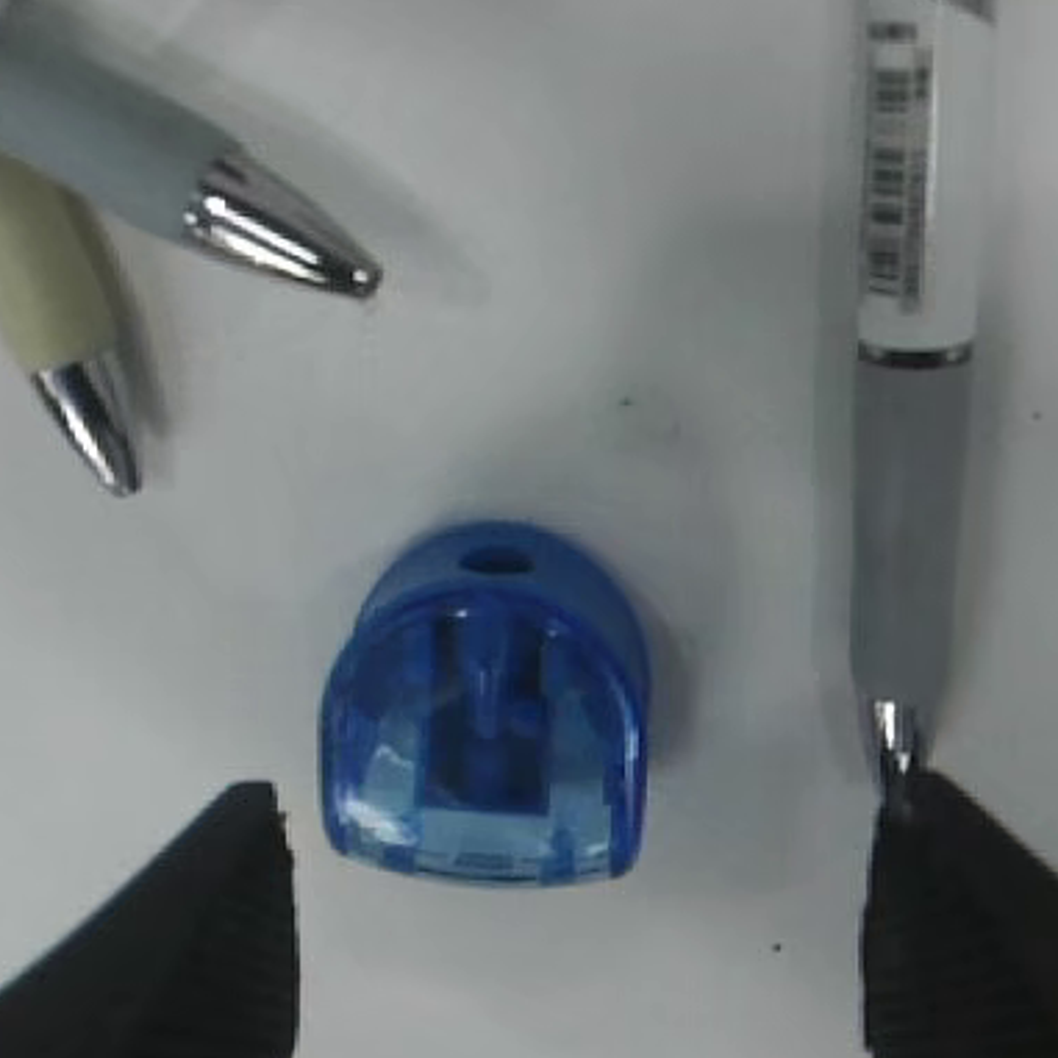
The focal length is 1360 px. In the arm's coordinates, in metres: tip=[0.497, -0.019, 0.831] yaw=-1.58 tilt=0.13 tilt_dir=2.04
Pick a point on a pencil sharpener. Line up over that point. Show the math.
Pencil sharpener: pixel (484, 709)
Where the gripper would land: (595, 654)
Gap right in the image ≈ -0.012 m
Gap up in the image ≈ -0.007 m
Image right, in the arm's axes = (cos(yaw), sin(yaw)) = (cos(-1.58), sin(-1.58)) = (-0.009, -1.000)
Image up, in the arm's axes = (-sin(yaw), cos(yaw)) = (1.000, -0.009)
Move = gap right × image right + gap up × image up = -0.012 × (-0.009, -1.000) + (-0.007) × (1.000, -0.009) = (-0.007, 0.012) m
Goal = tip + move = (0.497, -0.019) + (-0.007, 0.012) = (0.490, -0.007) m
Distance to move = √((-0.007)² + 0.012²) = 0.014 m
Lined up before the move (within 0.02 m)? 0.014 < 0.02, so yes
